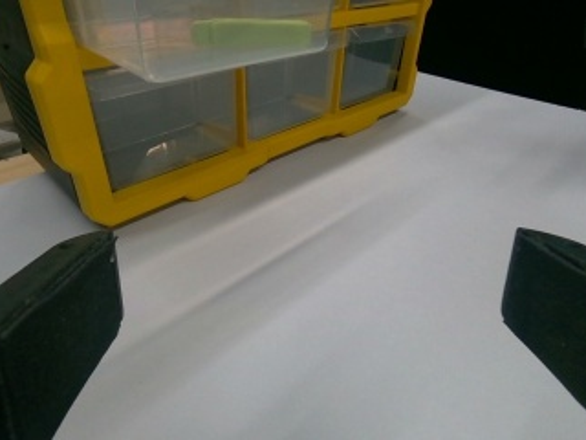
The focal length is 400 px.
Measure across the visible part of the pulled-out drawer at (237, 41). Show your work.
True size ≈ 13.1 cm
Endpoints: (81, 41), (326, 41)
Size in pixels = 326 - 81 = 245 px
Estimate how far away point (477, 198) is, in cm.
32.5
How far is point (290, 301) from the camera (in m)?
0.229
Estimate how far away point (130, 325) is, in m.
0.213
